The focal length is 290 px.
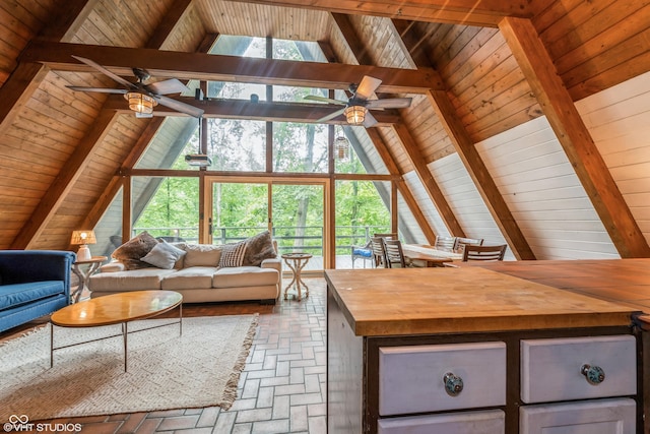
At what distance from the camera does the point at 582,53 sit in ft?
6.88

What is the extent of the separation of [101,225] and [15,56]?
3063 millimetres

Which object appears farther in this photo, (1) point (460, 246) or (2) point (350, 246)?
(2) point (350, 246)

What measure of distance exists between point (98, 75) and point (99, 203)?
2.37m

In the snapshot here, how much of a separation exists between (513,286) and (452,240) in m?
3.68

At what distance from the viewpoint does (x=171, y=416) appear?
67.6 inches

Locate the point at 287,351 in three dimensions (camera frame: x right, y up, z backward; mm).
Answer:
(-322, -1164, -2549)

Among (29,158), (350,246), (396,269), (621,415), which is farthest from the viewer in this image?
(350,246)

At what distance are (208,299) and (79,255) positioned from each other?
198cm

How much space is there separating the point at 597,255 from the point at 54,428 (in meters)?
4.58

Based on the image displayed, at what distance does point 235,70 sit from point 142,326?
9.36 ft

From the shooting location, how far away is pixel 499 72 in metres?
2.74

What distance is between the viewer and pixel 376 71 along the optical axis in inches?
131

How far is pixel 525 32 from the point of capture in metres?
2.22

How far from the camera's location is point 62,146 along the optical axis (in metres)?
3.84

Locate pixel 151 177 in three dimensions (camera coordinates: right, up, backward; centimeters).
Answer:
(-317, 73, -538)

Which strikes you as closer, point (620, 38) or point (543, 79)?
point (620, 38)

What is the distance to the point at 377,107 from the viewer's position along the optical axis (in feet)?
10.6

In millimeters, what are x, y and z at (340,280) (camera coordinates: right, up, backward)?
(64, -255, -1189)

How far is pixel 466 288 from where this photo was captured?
1037mm

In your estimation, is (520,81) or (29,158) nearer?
(520,81)

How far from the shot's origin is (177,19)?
387cm

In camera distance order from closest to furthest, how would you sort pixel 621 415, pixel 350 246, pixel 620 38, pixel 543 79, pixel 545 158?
pixel 621 415
pixel 620 38
pixel 543 79
pixel 545 158
pixel 350 246
